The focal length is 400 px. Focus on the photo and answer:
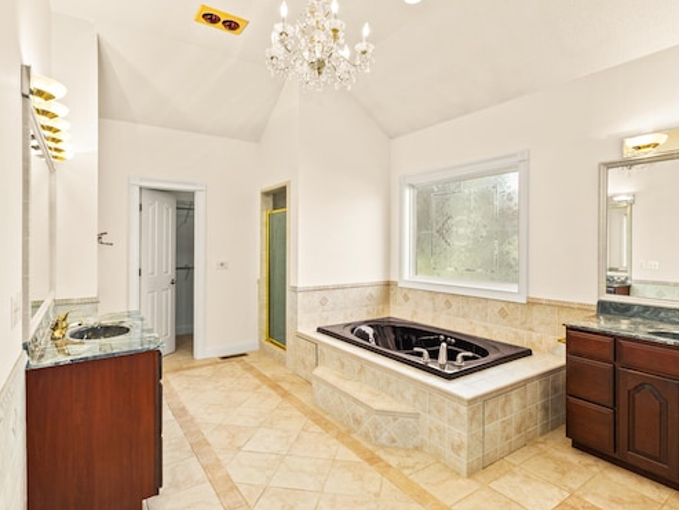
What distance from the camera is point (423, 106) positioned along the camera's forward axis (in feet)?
12.9

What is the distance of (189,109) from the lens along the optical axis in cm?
424

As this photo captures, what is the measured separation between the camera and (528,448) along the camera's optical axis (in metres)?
2.62

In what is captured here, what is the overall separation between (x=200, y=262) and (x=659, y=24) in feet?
14.9

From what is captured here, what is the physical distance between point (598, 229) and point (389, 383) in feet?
6.27

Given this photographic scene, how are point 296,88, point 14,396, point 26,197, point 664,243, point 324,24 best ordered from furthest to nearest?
1. point 296,88
2. point 664,243
3. point 324,24
4. point 26,197
5. point 14,396

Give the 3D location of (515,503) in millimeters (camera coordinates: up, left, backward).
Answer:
(-1303, -929, -2079)

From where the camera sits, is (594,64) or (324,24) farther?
(594,64)

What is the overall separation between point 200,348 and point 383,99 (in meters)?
3.43

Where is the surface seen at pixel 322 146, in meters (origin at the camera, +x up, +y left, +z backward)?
(1.13, 0.16, -4.12)

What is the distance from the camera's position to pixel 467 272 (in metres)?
4.01

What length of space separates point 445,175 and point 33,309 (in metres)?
3.44

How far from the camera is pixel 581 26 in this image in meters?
2.60

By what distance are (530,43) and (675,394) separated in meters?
2.49

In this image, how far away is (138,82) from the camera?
150 inches

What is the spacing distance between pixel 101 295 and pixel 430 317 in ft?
11.0

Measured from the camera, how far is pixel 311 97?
13.3 feet

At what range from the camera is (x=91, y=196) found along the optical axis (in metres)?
3.08

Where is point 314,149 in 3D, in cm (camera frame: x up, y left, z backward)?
(109, 25, -407)

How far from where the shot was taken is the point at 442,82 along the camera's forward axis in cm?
355

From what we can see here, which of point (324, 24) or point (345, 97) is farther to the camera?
point (345, 97)

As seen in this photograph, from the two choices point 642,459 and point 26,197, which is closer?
point 26,197

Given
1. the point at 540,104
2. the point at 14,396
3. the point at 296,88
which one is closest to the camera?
the point at 14,396
